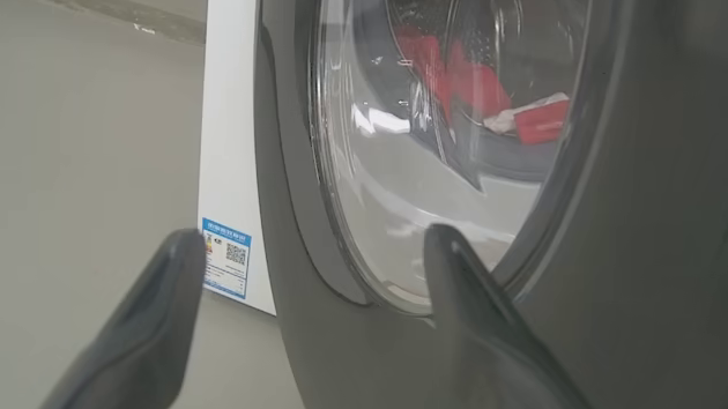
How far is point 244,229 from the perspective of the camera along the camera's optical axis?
2.091ft

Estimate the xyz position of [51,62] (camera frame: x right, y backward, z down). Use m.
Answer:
(-0.621, -1.060, -0.281)

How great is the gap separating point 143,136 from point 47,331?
423mm

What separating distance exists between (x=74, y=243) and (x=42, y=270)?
59 mm

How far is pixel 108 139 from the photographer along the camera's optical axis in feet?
3.001

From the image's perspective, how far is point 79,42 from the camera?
1.139 meters

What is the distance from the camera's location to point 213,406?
60.9cm

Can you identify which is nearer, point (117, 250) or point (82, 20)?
point (117, 250)

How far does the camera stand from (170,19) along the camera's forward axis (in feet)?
3.978

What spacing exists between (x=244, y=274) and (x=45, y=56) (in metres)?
0.747

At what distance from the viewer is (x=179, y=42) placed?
126.2 cm

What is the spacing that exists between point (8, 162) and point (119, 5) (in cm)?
56.5

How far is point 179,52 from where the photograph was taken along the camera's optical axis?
121.6 centimetres

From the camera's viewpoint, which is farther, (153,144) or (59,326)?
(153,144)

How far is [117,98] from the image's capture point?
1.019 meters

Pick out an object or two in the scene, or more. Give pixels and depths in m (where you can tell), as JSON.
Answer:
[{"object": "blue label", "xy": [228, 255], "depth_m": 0.665}, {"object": "clothes", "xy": [462, 83]}]

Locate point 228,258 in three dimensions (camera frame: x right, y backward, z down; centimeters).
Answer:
(-16.3, -66.7, 6.5)
